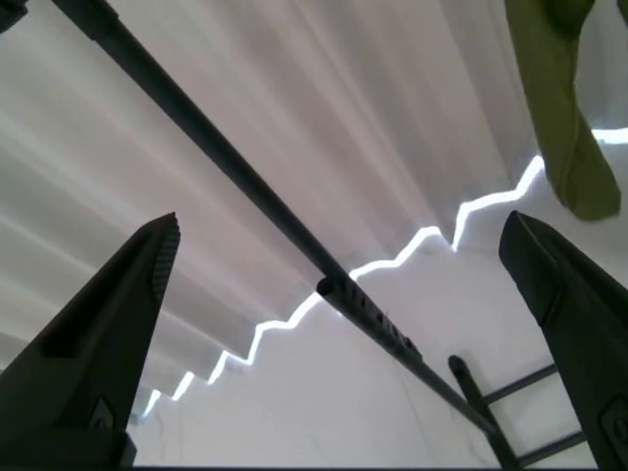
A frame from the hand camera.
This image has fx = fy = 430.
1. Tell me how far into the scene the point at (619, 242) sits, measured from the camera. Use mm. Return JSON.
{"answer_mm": 1048}
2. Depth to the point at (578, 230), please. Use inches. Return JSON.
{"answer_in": 43.6}
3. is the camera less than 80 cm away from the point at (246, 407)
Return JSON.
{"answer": false}
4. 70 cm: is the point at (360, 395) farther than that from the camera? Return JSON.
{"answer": true}
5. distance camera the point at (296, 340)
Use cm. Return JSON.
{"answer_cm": 138.9}
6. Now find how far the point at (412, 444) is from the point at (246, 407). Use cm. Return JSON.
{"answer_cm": 55.1}
